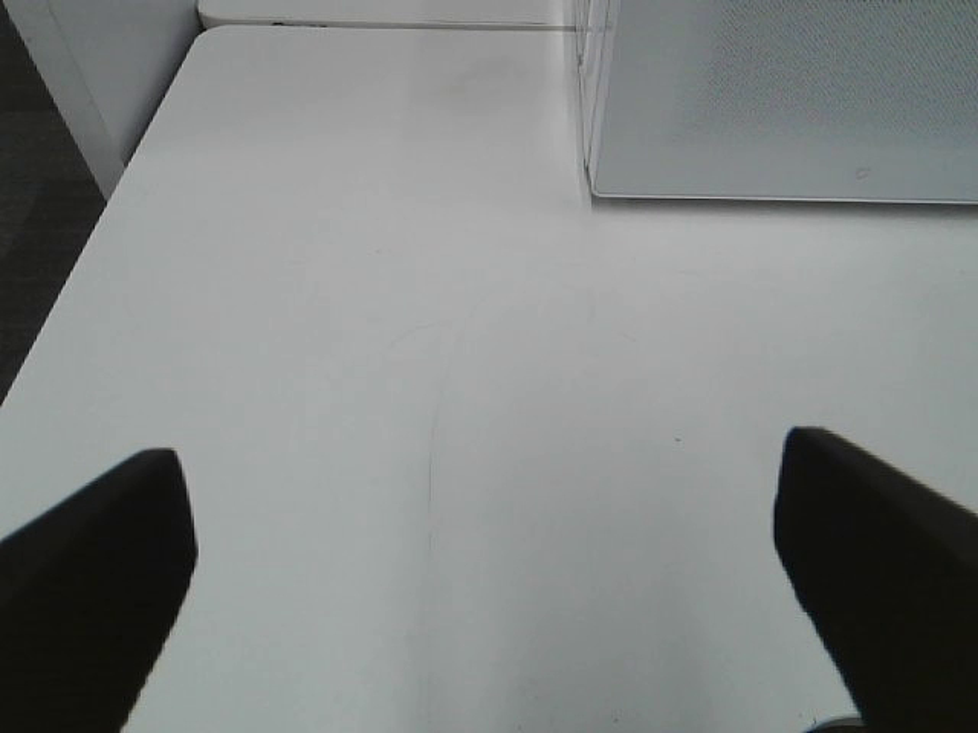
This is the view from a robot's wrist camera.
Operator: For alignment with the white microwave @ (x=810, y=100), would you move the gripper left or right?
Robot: right
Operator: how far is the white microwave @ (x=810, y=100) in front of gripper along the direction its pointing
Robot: about 0.390 m
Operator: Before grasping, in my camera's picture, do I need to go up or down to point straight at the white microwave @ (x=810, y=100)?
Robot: up
